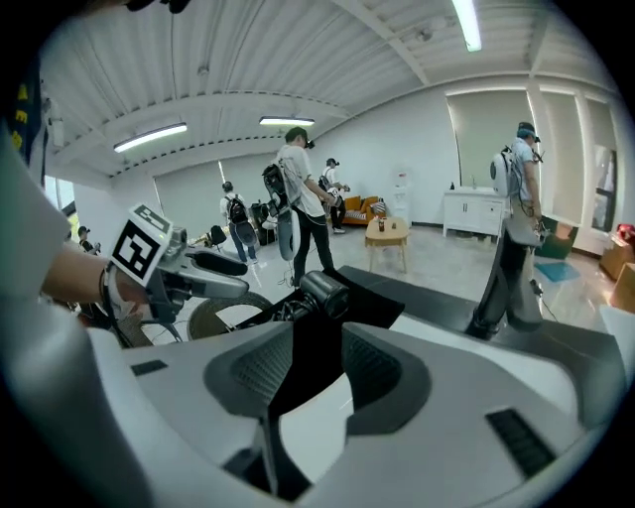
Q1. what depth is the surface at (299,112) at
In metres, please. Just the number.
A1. 2.600

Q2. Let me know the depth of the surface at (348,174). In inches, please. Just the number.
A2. 148.6

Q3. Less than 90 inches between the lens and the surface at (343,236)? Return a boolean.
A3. False

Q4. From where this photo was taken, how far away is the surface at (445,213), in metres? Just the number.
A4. 2.053

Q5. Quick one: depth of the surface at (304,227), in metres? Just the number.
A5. 1.374

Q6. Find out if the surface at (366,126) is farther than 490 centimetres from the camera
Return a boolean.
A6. False

